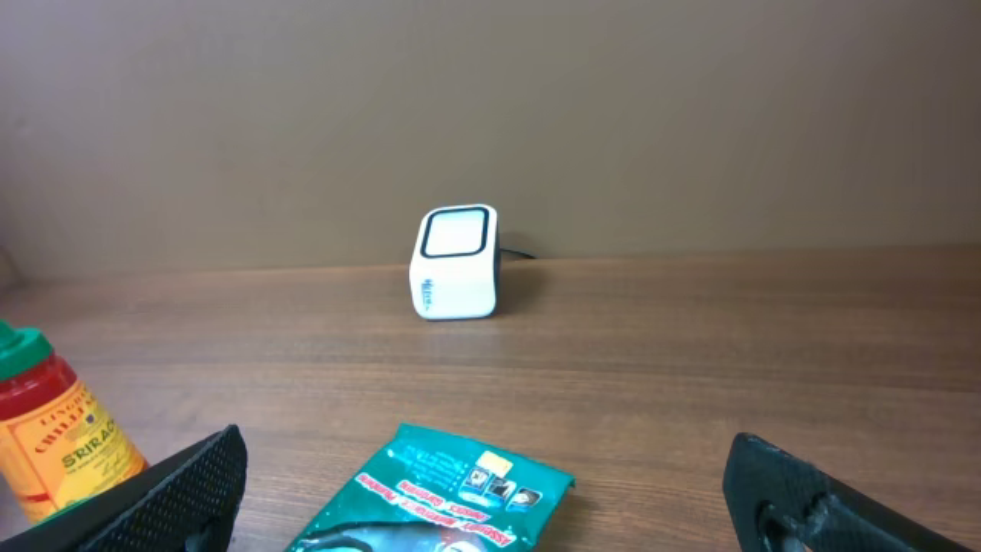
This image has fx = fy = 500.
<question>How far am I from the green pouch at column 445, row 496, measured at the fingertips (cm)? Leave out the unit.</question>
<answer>22.9</answer>
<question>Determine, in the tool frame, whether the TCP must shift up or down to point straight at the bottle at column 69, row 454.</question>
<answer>down</answer>
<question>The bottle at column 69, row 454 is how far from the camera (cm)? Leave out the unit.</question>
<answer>27.0</answer>
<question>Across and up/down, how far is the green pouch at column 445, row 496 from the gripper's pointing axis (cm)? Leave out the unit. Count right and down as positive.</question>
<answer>(-2.5, 17.5)</answer>
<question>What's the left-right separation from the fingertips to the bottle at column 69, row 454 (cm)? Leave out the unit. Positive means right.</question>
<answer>-22.9</answer>
